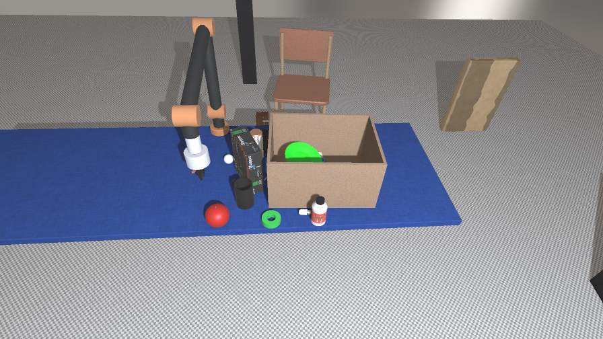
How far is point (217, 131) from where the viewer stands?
4.980 feet

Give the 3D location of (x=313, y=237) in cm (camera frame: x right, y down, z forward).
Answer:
(8.2, 44.6, 219.8)

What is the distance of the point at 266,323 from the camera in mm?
1780

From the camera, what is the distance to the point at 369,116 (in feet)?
4.32

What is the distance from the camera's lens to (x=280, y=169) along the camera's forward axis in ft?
3.63

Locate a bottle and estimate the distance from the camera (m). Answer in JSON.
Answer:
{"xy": [319, 211], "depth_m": 1.132}

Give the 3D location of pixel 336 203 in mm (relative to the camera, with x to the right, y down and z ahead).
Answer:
(131, 126, 1234)

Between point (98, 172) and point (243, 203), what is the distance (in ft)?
2.07

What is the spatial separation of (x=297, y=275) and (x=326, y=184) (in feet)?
3.34

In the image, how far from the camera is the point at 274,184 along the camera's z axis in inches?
45.54

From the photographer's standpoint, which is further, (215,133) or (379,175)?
(215,133)

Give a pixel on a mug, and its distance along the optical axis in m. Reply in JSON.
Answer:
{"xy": [245, 196], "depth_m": 1.180}

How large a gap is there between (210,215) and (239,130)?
332 mm

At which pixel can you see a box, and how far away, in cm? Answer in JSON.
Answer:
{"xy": [247, 157], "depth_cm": 115.0}

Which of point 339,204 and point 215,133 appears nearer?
point 339,204

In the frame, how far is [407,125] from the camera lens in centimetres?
166.1

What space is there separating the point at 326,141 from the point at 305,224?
38.9 cm

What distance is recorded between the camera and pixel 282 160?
1.43 m

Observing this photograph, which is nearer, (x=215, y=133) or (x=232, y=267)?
(x=215, y=133)

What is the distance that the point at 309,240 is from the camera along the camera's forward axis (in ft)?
7.14
